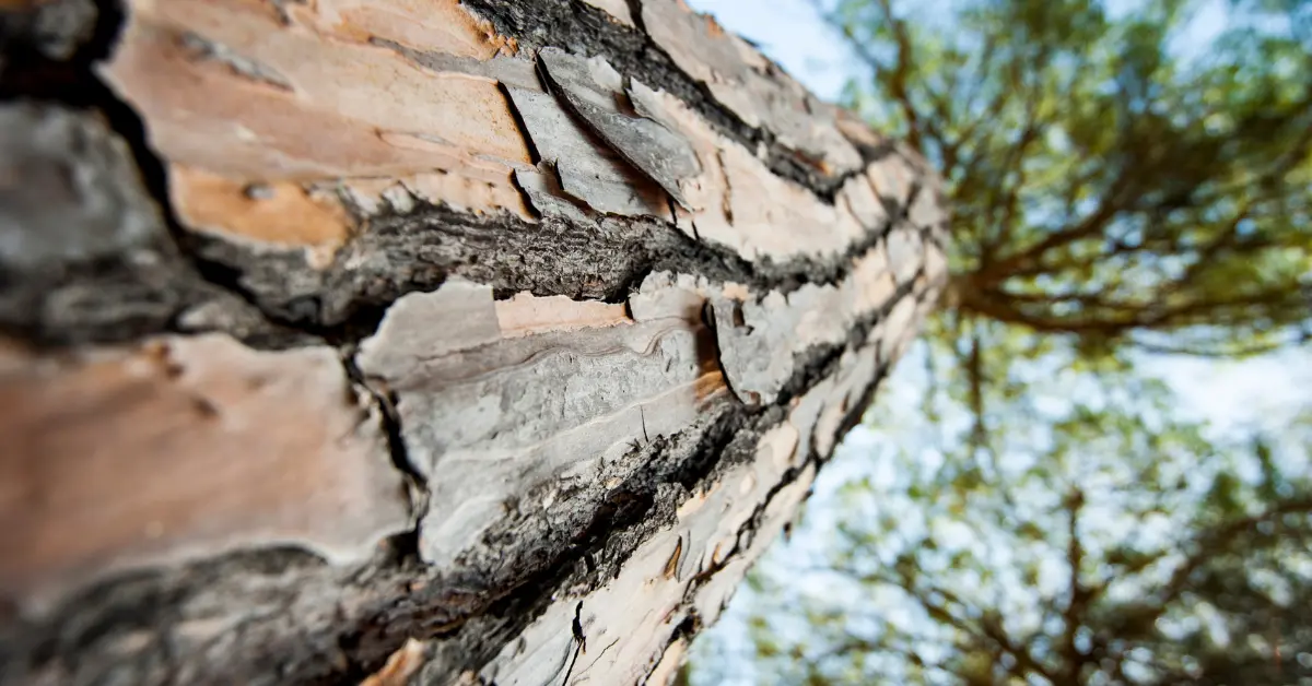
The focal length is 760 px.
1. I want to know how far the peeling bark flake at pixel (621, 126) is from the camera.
Approximately 7.1 inches.
